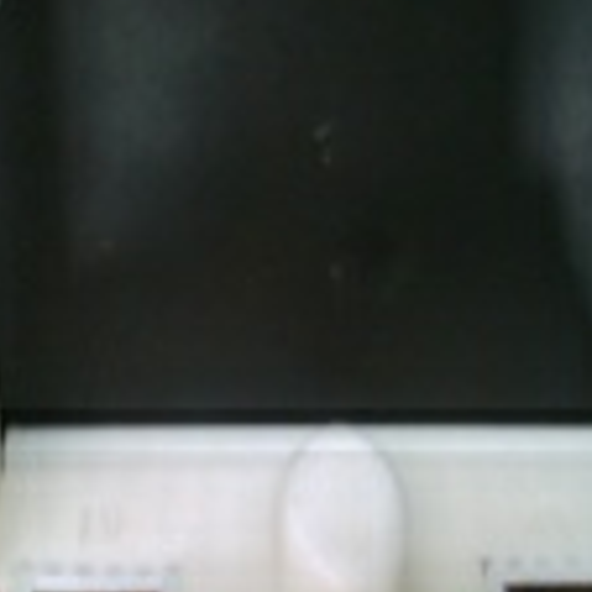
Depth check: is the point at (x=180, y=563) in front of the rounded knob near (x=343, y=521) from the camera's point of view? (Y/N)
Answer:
N
